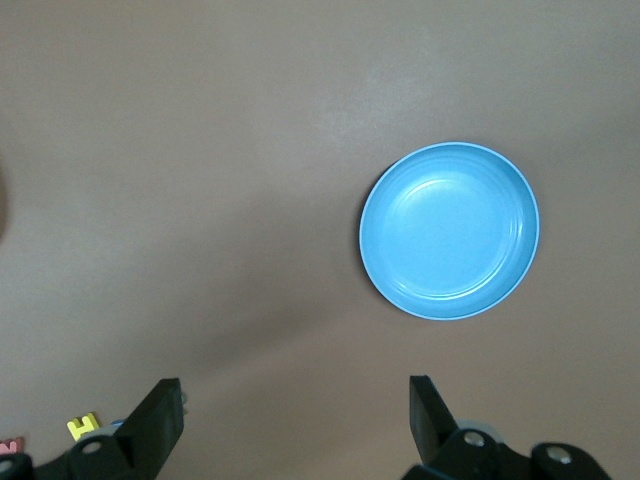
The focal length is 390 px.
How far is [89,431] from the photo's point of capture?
479mm

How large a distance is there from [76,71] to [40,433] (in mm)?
446

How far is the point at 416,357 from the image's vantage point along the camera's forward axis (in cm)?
47.4

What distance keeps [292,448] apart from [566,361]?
36.2cm

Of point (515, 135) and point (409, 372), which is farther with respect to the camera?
point (409, 372)

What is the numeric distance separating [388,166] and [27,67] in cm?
40.6

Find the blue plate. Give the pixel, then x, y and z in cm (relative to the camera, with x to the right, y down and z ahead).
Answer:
[449,230], at (14.6, -1.3, 44.2)

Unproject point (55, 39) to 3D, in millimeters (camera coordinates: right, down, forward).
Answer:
(-284, -216, 409)

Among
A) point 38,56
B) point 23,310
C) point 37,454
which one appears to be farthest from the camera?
point 37,454

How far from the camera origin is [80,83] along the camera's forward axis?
0.417 metres

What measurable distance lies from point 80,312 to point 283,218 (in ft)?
0.891

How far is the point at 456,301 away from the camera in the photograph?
44.9cm

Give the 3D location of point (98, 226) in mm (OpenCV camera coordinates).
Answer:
(-259, -18, 444)

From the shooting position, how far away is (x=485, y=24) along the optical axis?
1.341 feet

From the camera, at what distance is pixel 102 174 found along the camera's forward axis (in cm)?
43.4

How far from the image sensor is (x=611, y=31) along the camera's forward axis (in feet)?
1.344

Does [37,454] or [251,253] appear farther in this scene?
[37,454]

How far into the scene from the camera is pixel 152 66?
41.4 centimetres
